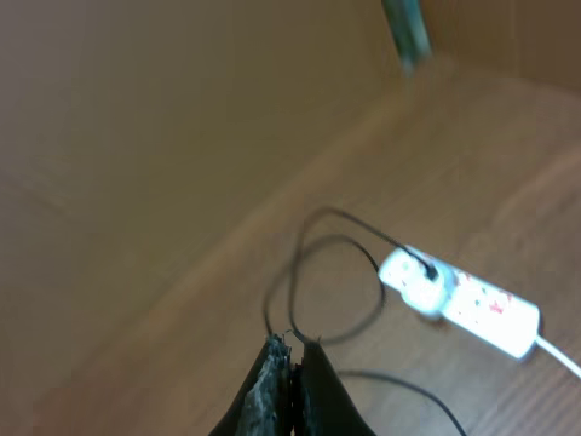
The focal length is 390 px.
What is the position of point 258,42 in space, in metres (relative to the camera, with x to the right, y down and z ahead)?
(-0.053, -0.294, 0.657)

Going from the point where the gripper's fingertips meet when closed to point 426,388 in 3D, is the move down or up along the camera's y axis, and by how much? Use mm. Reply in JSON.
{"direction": "down", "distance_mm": 177}

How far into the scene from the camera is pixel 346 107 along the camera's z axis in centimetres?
80.5

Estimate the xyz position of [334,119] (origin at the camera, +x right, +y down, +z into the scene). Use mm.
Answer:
(91, -203, 806)

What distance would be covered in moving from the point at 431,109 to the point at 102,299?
729 millimetres

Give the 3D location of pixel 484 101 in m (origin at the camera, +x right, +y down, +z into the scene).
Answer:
(0.345, -0.207, 0.684)

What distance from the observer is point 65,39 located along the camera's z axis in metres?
0.536

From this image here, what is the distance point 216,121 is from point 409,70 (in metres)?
0.430

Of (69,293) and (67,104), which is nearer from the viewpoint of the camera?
(67,104)

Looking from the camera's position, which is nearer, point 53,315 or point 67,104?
point 67,104

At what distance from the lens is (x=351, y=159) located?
2.515 ft

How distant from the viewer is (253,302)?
2.272 ft

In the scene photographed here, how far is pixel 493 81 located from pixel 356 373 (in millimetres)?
561

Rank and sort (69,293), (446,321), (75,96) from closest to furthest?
(446,321) → (75,96) → (69,293)

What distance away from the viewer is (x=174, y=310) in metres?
0.778

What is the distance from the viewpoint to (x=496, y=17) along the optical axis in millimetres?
623

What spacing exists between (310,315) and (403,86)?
50.8 cm

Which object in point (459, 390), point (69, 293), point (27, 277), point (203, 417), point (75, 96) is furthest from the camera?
point (69, 293)

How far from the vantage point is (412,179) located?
668mm

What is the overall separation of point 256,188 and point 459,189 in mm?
387

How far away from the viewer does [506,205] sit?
56.0 centimetres

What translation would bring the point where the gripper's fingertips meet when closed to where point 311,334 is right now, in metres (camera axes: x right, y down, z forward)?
(0.031, 0.144, 0.507)

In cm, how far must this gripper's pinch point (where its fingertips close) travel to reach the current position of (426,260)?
45.5

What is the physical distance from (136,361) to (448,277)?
59.3 centimetres

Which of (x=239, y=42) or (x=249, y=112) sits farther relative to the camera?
(x=249, y=112)

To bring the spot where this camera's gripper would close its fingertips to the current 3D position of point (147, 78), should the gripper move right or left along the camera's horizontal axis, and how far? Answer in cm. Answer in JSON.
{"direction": "left", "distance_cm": 22.3}

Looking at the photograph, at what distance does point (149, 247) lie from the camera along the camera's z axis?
0.758 m
